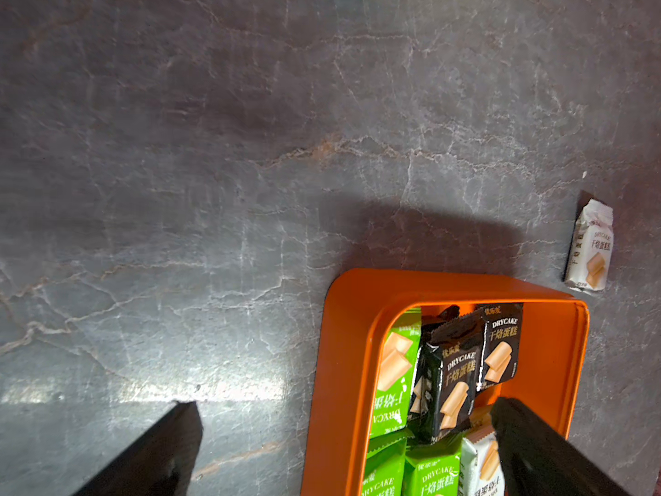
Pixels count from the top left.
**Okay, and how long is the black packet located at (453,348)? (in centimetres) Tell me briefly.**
around 7.5 centimeters

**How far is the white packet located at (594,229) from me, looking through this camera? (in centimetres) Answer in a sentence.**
It's 29.7 centimeters away.

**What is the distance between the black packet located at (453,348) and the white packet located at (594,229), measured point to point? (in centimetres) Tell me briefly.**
Approximately 21.4 centimeters.

